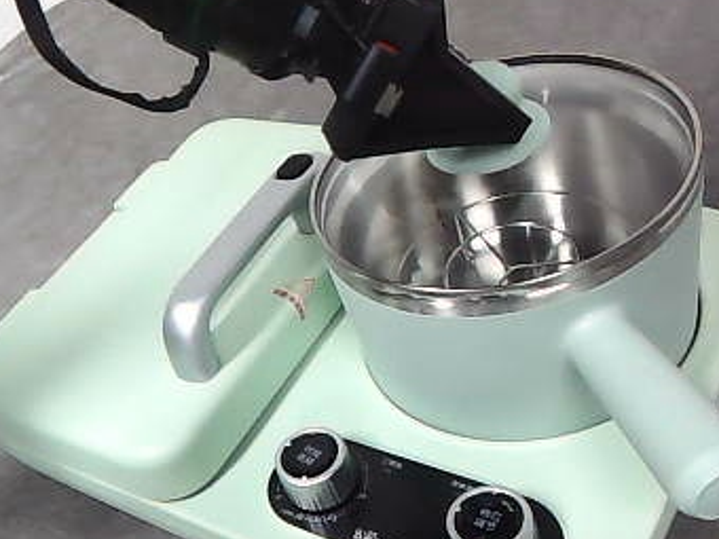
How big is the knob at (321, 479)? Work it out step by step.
Physical span ≈ 3.8 cm
Edge pixels: (298, 432), (336, 508)
Span in the image = √((336 − 298)² + (508 − 432)²) = 85 px
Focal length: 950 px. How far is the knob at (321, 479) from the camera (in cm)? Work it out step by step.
Distance from the camera = focal length × physical span ÷ span in the image = 950 × 3.8 ÷ 85 = 42.5 cm
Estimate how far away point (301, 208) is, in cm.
47.0
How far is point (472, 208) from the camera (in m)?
0.419
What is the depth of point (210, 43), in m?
0.344
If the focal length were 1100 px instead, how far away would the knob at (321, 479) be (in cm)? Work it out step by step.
Distance from the camera = focal length × physical span ÷ span in the image = 1100 × 3.8 ÷ 85 = 49.2 cm
